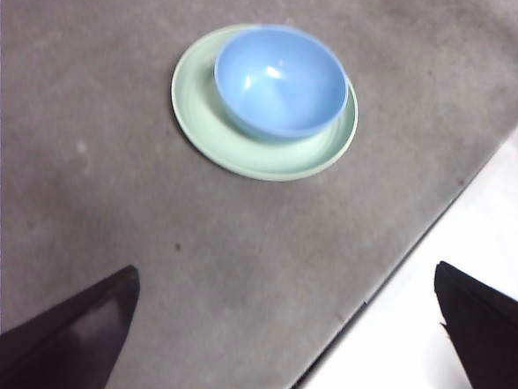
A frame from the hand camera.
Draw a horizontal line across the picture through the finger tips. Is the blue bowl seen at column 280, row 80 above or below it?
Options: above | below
above
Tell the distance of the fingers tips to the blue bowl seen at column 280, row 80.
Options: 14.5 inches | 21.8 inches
14.5 inches
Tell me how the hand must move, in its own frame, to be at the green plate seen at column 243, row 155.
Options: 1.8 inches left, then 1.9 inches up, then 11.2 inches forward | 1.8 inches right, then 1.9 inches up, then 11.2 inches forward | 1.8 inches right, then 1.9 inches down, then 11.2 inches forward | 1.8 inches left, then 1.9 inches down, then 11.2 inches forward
1.8 inches left, then 1.9 inches down, then 11.2 inches forward
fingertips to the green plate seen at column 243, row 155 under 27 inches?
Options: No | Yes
Yes
